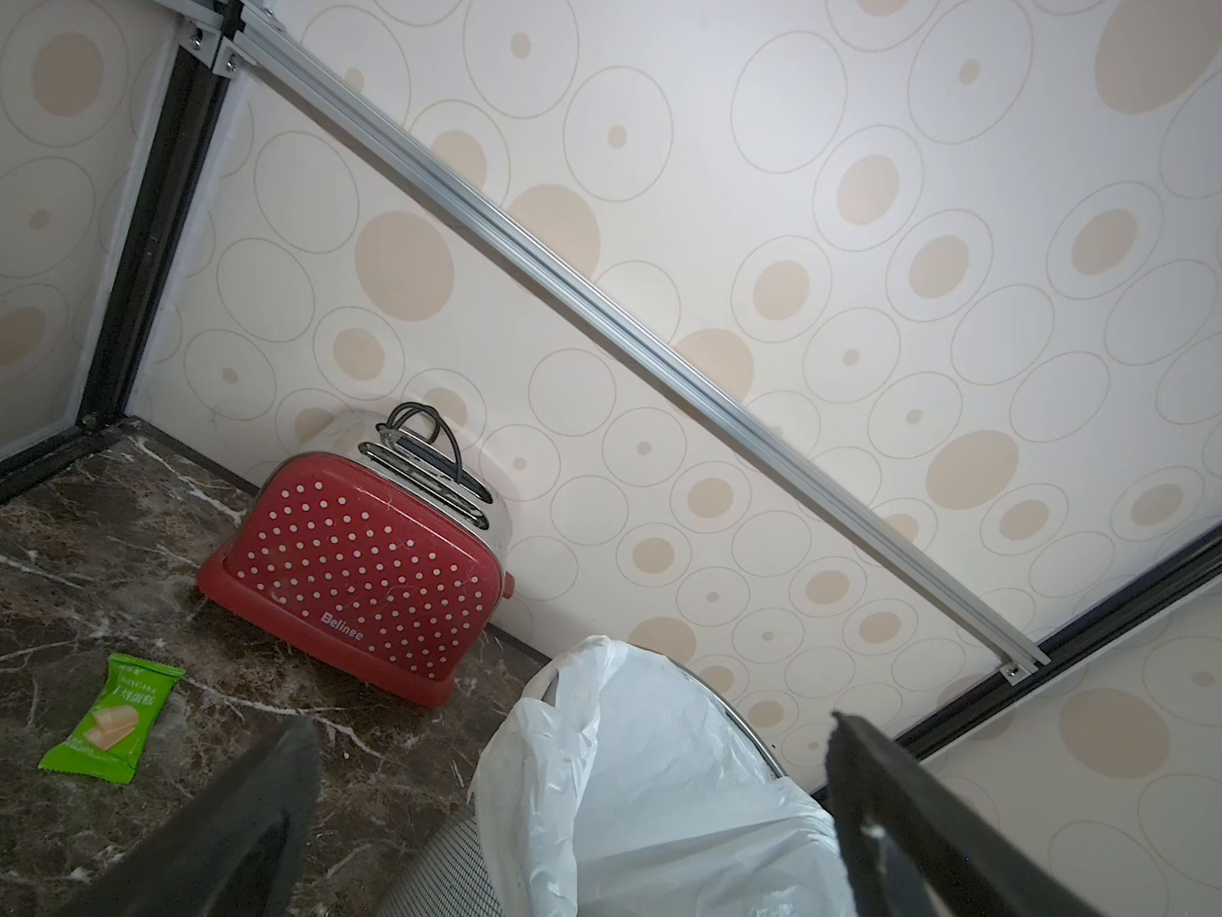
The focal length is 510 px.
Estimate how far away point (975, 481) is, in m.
0.643
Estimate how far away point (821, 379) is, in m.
0.593
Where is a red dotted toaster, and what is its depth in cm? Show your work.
Position in the image: (360, 562)
Edges: (273, 473), (494, 608)
Size in pixels = sqrt((494 - 273)^2 + (608 - 473)^2) = 259 px
Actual size ≈ 24.1 cm
Depth = focal length * actual size / size in pixels = 510 * 24.1 / 259 = 47.5 cm
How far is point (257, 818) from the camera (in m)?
0.073
